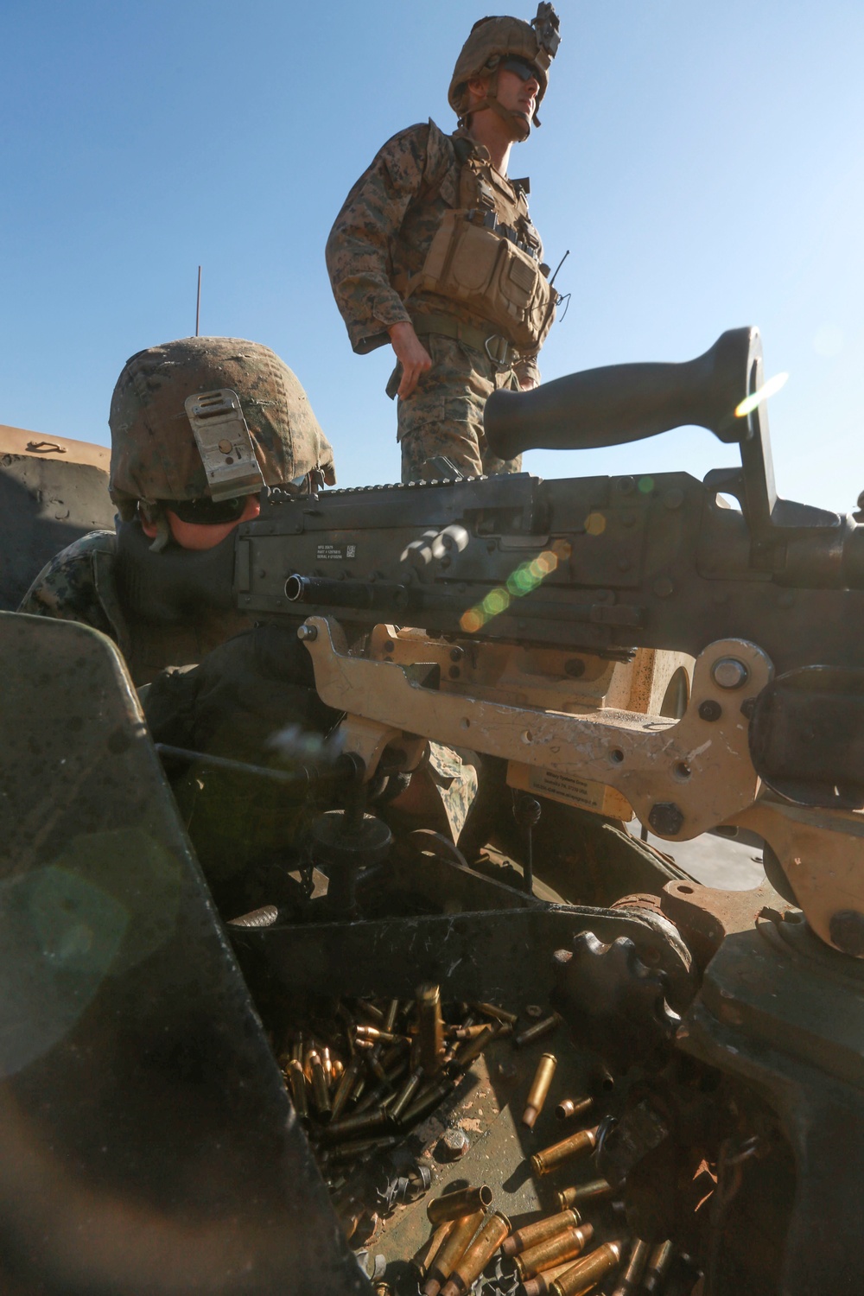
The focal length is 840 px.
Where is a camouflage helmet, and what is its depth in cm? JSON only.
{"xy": [173, 425], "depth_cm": 87.1}
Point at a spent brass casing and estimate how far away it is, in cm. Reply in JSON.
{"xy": [430, 1028], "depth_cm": 49.6}
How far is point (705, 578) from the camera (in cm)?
45.0
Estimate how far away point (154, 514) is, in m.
0.892
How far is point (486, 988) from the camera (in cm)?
46.2
